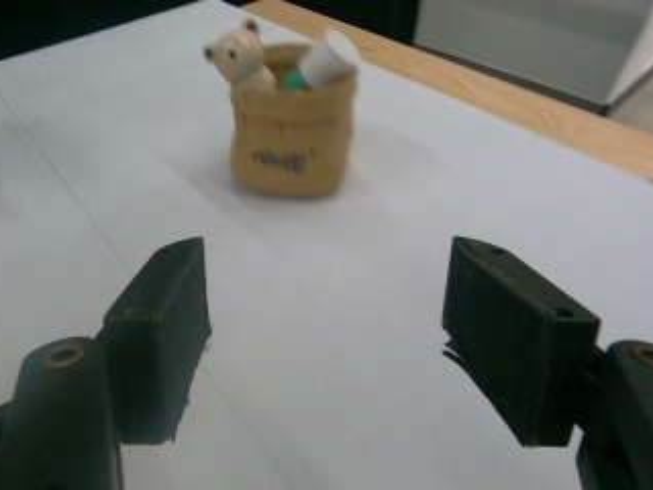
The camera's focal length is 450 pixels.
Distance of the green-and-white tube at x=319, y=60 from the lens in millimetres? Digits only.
249

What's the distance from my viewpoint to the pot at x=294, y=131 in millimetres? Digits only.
257

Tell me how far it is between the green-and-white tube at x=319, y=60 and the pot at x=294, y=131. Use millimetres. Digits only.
41

